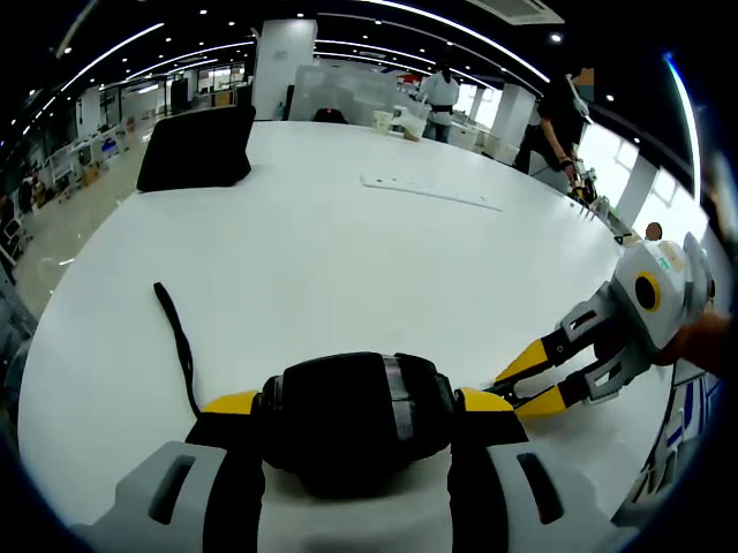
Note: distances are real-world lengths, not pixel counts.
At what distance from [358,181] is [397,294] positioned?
265 mm

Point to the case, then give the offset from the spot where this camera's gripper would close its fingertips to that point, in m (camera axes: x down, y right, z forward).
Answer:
(347, 430), offset (-0.012, -0.008, -0.049)

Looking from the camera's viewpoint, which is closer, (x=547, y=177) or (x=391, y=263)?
(x=391, y=263)

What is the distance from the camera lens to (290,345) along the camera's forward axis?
7.11 inches

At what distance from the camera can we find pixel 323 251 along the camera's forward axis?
10.31 inches

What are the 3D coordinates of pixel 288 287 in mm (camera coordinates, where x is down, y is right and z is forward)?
(5, -68, 220)

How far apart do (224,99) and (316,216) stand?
5.447m

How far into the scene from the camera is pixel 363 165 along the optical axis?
0.482 meters

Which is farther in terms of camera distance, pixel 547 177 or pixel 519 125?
pixel 519 125

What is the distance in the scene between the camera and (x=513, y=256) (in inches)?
13.17

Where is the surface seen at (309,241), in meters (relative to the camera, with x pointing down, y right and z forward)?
(-0.046, -0.060, 0.270)

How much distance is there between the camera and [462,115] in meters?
4.141

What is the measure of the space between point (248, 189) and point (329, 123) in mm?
687

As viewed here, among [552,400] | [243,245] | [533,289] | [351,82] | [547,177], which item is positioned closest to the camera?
[552,400]

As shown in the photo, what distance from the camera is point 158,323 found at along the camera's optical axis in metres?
0.164

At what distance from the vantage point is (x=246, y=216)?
0.951 ft

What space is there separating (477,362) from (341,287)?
0.145 metres

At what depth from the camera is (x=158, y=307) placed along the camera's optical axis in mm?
174
